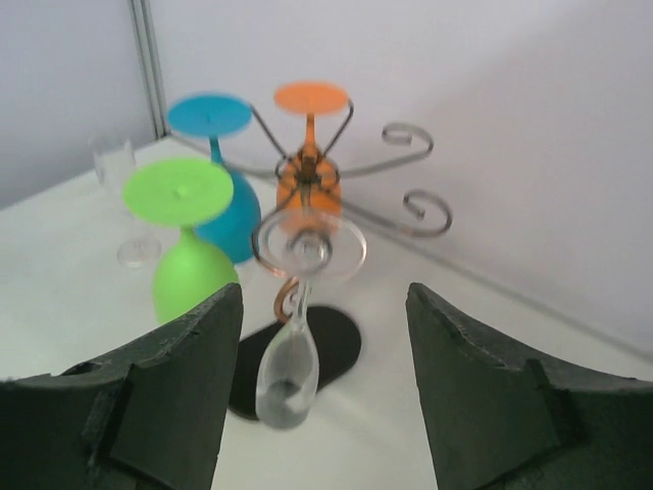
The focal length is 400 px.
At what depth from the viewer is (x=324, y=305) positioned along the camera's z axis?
2.064ft

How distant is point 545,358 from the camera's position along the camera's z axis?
0.081 metres

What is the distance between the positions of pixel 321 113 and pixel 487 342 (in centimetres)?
33.0

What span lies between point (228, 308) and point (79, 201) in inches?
31.26

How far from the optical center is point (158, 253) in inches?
27.23

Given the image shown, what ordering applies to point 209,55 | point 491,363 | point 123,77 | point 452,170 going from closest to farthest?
point 491,363 → point 452,170 → point 209,55 → point 123,77

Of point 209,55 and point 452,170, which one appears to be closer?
point 452,170

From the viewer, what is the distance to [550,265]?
26.65 inches

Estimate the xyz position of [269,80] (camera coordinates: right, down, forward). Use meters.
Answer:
(-0.117, -0.321, 0.774)

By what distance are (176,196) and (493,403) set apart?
260mm

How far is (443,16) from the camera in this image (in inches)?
22.05

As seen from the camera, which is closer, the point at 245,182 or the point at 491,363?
the point at 491,363

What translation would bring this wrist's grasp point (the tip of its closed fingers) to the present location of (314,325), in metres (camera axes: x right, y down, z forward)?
(-0.021, 0.104, 0.451)

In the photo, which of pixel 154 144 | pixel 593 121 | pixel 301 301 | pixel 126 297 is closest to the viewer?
pixel 301 301

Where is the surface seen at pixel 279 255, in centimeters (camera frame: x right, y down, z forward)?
(-3.3, 0.7, 26.1)

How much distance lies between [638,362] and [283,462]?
0.591 m

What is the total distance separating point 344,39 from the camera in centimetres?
65.4

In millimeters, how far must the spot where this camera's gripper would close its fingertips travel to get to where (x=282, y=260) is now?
114

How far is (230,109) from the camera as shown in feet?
1.215

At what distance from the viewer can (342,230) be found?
27.7 cm

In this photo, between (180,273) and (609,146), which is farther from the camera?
(609,146)

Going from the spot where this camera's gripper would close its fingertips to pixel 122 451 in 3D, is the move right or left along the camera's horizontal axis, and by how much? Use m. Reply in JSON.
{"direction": "left", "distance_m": 0.031}

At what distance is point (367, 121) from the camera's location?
2.339ft

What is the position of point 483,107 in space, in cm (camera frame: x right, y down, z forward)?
(23.2, -20.7, 59.9)

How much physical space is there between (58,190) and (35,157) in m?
0.088

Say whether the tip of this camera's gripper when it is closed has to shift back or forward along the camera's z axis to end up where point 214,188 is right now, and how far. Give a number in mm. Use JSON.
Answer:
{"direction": "forward", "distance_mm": 143}

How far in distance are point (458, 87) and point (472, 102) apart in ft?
0.104
